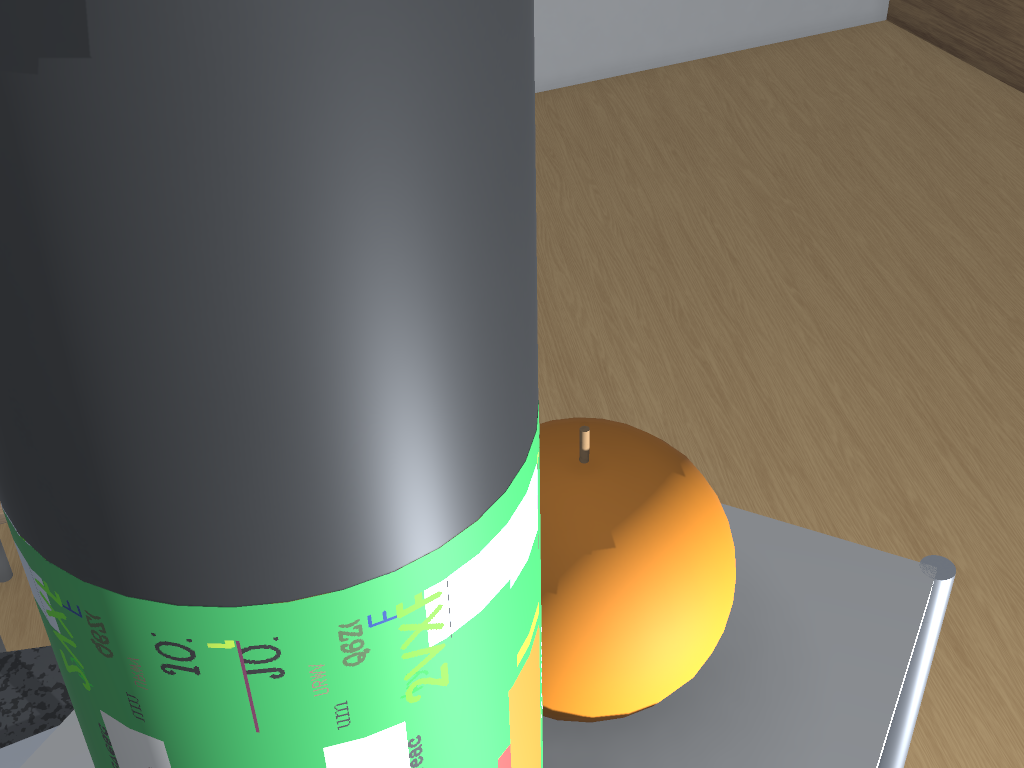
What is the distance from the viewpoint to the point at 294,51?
0.429 feet

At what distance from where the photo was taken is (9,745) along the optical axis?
105.3 centimetres

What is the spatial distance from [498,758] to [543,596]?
0.081 metres

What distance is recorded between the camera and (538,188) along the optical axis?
10.237ft

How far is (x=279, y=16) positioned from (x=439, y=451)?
0.214 feet

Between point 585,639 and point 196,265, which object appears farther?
point 585,639

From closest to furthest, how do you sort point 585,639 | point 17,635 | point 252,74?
point 252,74, point 585,639, point 17,635

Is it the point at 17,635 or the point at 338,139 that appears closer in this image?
the point at 338,139

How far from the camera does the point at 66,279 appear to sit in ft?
0.471

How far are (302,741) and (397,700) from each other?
0.61 inches

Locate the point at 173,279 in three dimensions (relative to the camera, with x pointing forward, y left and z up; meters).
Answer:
(0.142, 0.038, 0.012)

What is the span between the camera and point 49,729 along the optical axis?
3.494ft

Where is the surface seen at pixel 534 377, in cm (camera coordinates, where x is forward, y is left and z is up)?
(19.6, -0.3, 0.1)

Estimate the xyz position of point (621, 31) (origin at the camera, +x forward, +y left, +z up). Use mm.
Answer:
(3574, -309, 996)

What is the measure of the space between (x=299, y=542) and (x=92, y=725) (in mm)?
68

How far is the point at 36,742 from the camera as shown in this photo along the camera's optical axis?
1055mm

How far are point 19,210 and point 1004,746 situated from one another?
1.882 metres

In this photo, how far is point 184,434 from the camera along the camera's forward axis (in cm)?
15.6

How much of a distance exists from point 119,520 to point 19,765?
983mm

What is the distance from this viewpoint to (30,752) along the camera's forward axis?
1047 millimetres

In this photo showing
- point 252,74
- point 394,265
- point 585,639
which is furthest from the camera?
point 585,639

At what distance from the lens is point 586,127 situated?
3.386m
